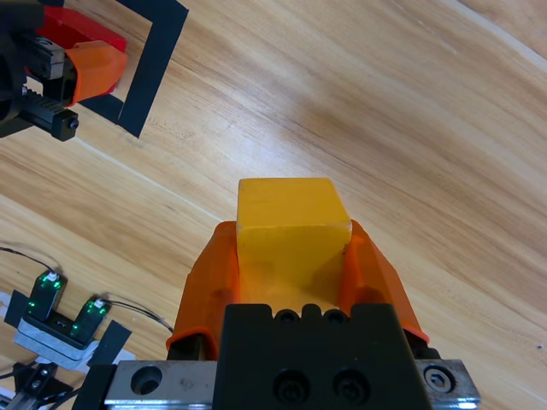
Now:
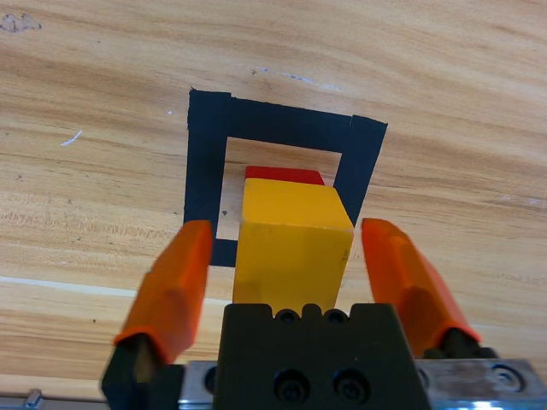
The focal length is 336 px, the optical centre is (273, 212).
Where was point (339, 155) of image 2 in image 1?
[151, 23]
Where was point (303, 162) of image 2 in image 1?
[123, 19]
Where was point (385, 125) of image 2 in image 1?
[187, 10]
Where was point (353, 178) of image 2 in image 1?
[158, 48]
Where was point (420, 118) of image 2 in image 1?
[214, 15]
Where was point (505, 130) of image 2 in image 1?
[277, 52]
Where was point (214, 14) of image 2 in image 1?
out of view
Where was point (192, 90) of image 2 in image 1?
out of view
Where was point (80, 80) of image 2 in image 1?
out of view
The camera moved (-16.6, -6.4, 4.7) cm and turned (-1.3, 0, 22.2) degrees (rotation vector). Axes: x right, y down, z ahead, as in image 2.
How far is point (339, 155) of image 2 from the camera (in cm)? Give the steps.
Match in image 1: (151, 23)
Lens distortion: small
With the camera's turn undone = (151, 23) rotated by (1.3, 0, -22.2) degrees = (85, 74)
Shift in x = 85 - 339 = -254 px
Pixels from centre = 85 - 273 = -188 px
Depth = (focal length * move right - pixels from centre * move ahead) / shift = (336 * (-16.6) - (-188) * 4.7) / (-254) = (-5577.6 - (-883.6)) / (-254) = -4694 / (-254) = 18.5 cm
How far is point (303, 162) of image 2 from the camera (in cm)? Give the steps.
Match in image 1: (123, 19)
Lens distortion: small
With the camera's turn undone = (123, 19) rotated by (1.3, 0, -22.2) degrees = (57, 81)
Shift in x = 57 - 303 = -246 px
Pixels from centre = 57 - 273 = -216 px
Depth = (focal length * move right - pixels from centre * move ahead) / shift = (336 * (-16.6) - (-216) * 4.7) / (-246) = (-5577.6 - (-1015.2)) / (-246) = -4562.4 / (-246) = 18.5 cm
